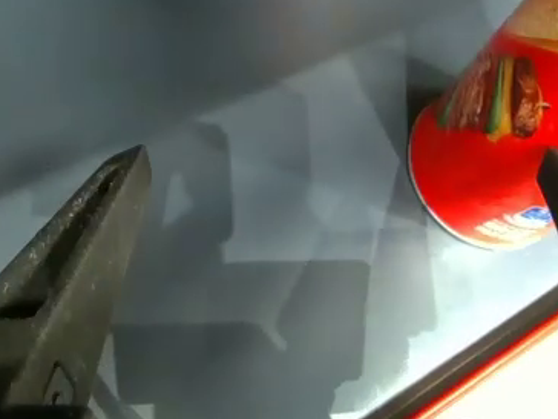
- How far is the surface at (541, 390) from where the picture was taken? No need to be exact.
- 178 millimeters
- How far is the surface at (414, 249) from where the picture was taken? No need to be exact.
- 184 millimeters
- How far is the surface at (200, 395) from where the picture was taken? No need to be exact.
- 159 millimeters
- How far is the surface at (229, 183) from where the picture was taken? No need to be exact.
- 179 millimeters
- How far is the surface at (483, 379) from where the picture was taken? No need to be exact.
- 177 millimeters
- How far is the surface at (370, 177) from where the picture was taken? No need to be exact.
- 187 millimeters
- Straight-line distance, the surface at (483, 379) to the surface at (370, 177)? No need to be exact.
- 84 millimeters
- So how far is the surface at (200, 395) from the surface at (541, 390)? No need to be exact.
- 122 millimeters
